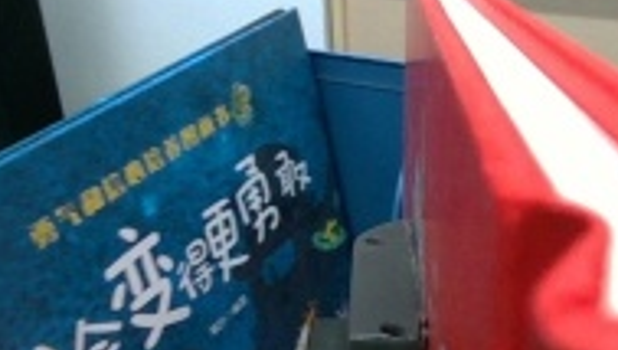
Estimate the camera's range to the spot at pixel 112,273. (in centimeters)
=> Depth: 22.1 centimeters.
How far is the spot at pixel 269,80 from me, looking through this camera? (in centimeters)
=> Roughly 28.7 centimeters from the viewpoint.
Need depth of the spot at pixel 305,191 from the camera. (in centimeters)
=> Looks like 31.1 centimeters.
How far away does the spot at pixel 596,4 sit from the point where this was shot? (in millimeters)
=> Estimated at 1286 millimeters.
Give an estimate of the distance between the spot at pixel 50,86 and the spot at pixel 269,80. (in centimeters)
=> Estimated: 143.0 centimeters.
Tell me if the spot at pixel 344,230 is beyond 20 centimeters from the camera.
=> Yes.
